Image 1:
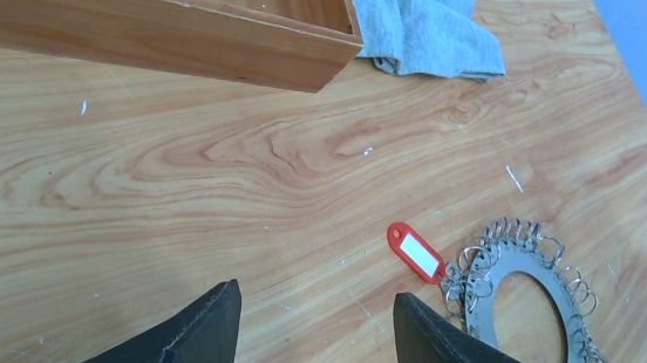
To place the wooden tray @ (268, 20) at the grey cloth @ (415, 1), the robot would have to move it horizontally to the right in the image.
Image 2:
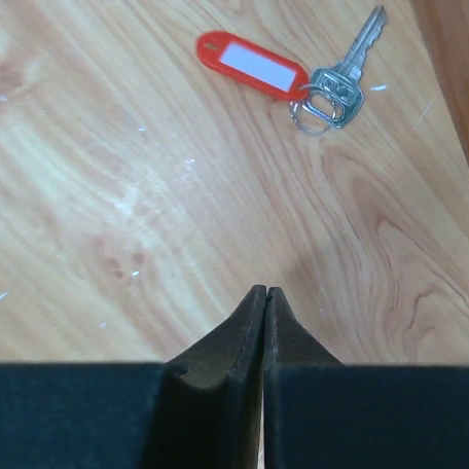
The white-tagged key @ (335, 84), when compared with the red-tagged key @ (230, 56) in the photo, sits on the right.
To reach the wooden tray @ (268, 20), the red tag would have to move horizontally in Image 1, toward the left.
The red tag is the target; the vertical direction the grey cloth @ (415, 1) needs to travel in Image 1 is down.
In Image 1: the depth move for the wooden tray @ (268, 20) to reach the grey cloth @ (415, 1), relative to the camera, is farther
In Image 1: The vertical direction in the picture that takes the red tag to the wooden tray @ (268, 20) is up.
